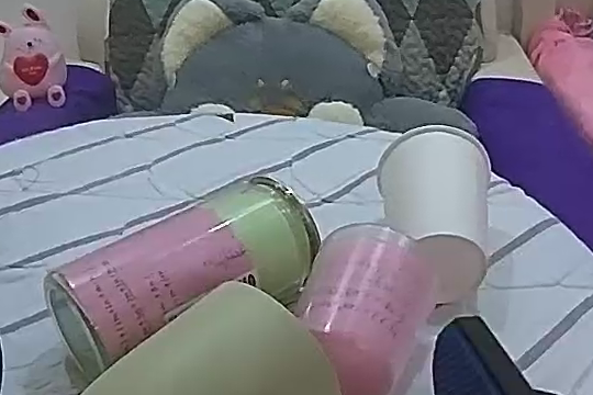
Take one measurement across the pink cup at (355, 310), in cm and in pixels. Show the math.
Real span ≈ 5.5 cm
Edge pixels: (306, 287), (416, 339)
Span in the image = √((416 − 306)² + (339 − 287)²) = 122 px
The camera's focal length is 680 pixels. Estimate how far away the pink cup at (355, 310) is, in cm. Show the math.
Distance from the camera = focal length × real span ÷ span in the image = 680 × 5.5 ÷ 122 = 30.7 cm
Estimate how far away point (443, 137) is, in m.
0.389
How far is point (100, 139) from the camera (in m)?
0.584
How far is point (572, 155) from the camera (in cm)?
77.3
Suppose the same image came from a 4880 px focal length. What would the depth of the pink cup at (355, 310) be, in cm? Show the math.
Distance from the camera = focal length × real span ÷ span in the image = 4880 × 5.5 ÷ 122 = 220.0 cm
